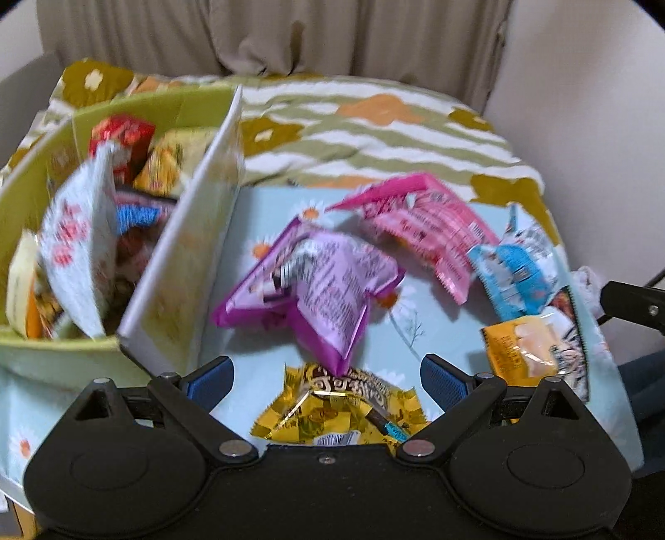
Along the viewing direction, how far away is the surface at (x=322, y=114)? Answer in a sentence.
The camera sees the surface at (x=322, y=114) at a depth of 0.852 m.
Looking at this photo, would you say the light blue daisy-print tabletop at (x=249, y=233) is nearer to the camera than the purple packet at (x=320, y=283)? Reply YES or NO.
NO.
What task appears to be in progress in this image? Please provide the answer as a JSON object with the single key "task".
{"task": "moving wrapped packets between a table and a box"}
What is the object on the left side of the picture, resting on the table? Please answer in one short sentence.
It is an open yellow-green box holding several packets.
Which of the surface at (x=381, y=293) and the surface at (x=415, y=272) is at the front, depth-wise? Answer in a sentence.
Comparing how far the surface at (x=381, y=293) and the surface at (x=415, y=272) are from the camera, the nearer is the surface at (x=381, y=293).
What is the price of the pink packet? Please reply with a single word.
Unknown
